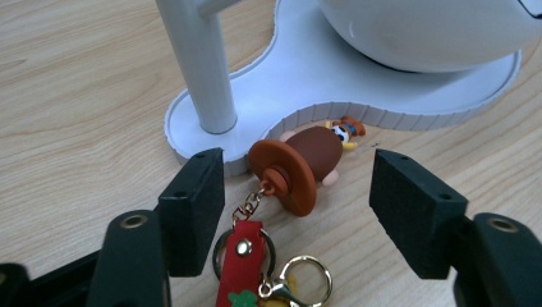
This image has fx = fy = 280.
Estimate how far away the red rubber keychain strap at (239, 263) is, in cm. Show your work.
Physical size: about 1.6 cm
Edge pixels: (224, 261), (259, 267)
Size in pixels = sqrt((259 - 224)^2 + (267 - 261)^2) = 36 px
Distance from the camera = focal length * physical size / size in pixels = 280 * 1.6 / 36 = 12.4 cm
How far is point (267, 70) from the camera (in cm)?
17.3
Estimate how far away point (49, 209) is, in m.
0.14
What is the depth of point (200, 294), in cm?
12.4
